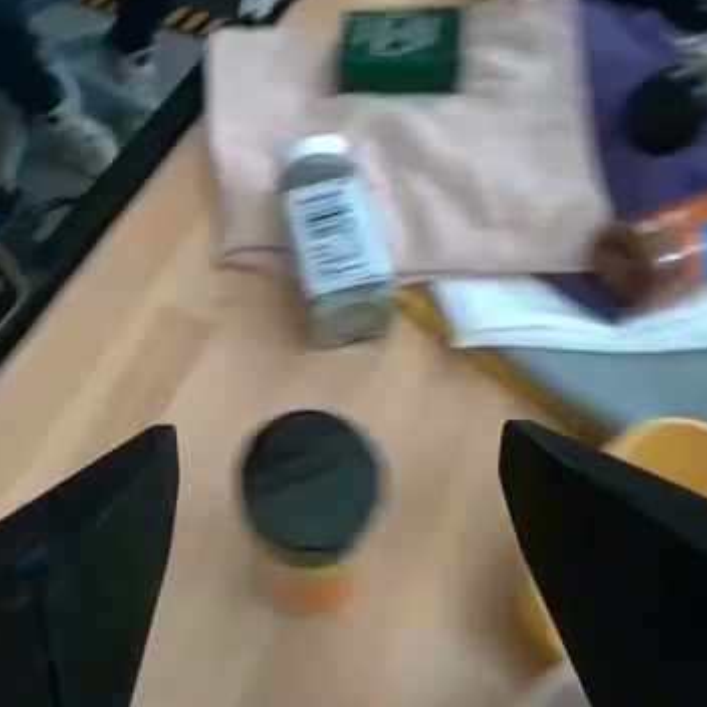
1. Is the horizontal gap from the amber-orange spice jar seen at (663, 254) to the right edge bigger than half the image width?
no
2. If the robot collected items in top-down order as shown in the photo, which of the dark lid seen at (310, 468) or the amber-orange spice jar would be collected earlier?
the amber-orange spice jar
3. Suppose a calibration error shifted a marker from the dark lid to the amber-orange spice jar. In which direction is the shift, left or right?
right
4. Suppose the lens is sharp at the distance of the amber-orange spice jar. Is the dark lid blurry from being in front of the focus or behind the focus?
in front of the focus
